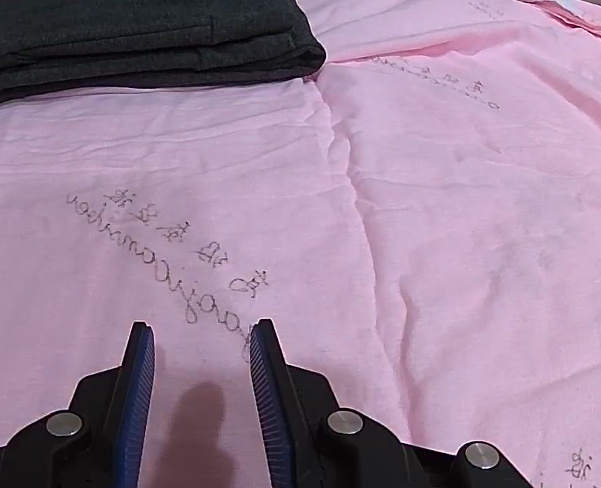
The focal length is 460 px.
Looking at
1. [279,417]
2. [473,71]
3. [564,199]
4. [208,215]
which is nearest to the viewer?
[279,417]

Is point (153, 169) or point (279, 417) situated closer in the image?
point (279, 417)

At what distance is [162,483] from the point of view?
0.393 feet

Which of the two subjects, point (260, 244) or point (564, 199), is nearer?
point (260, 244)

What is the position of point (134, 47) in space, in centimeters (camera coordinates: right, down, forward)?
(-9.4, -11.7, 24.1)

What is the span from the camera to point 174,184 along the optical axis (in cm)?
20.8

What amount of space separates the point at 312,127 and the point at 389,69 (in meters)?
0.099

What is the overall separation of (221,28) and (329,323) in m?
0.188

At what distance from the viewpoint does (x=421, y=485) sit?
7.7 cm

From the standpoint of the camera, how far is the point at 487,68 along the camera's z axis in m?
0.329

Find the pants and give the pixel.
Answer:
[87, 52]

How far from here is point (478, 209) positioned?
218mm

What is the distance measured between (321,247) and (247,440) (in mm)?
85

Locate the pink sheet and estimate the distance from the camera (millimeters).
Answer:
(457,208), 217 millimeters

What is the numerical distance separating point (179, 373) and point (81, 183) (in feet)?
0.376

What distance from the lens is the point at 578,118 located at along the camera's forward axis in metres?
0.299

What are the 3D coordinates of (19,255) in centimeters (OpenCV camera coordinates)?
(-11.8, 0.6, 16.9)

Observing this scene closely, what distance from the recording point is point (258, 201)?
0.206m

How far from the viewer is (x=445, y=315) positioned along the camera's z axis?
174 millimetres
